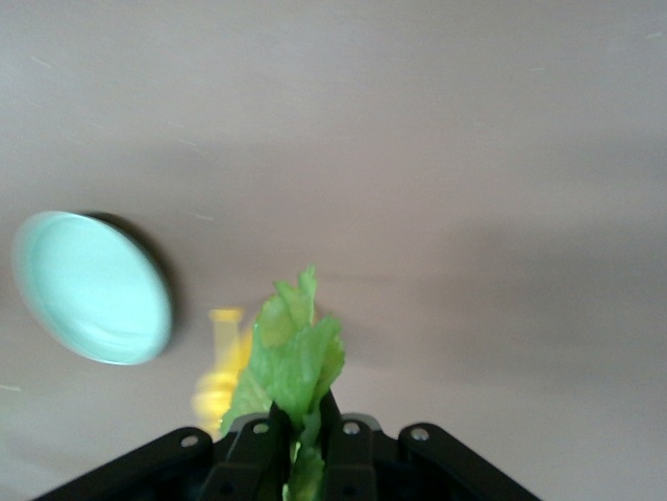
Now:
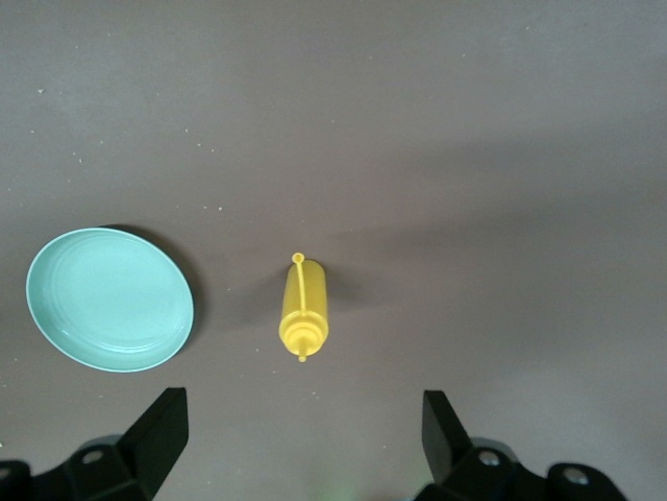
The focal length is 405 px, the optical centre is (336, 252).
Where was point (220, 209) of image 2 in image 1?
[205, 217]
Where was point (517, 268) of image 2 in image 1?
[564, 375]
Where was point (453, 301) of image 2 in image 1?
[466, 389]
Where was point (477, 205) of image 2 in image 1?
[521, 281]
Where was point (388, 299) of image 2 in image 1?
[382, 364]
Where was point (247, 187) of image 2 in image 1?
[235, 199]
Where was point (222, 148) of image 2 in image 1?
[212, 150]
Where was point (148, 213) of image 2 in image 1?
[136, 206]
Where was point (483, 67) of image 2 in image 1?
[564, 93]
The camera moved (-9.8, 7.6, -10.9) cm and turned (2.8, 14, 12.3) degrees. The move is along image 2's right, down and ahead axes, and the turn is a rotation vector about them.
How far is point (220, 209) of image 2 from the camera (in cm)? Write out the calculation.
In image 1: (205, 217)
Lens distortion: small
Without the rotation = (205, 217) rotated by (-2.8, -14, -12.3) degrees = (82, 277)
Disparity in x = 82 − 220 = -138 px
Pixels from centre = 82 − 336 = -254 px
Depth = (focal length × move right − pixels from centre × move ahead) / disparity = (405 × (-9.8) − (-254) × (-10.9)) / (-138) = (-3969 − 2768.6) / (-138) = -6737.6 / (-138) = 48.8 cm
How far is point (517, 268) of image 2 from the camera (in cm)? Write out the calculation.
In image 1: (564, 375)
Lens distortion: small
Without the rotation = (564, 375) rotated by (-2.8, -14, -12.3) degrees = (470, 346)
Disparity in y = 346 − 268 = 78 px
Pixels from centre = 346 − 252 = 94 px
Depth = (focal length × move down − pixels from centre × move ahead) / disparity = (405 × 7.6 − 94 × (-10.9)) / 78 = (3078 − (-1024.6)) / 78 = 4102.6 / 78 = 52.6 cm
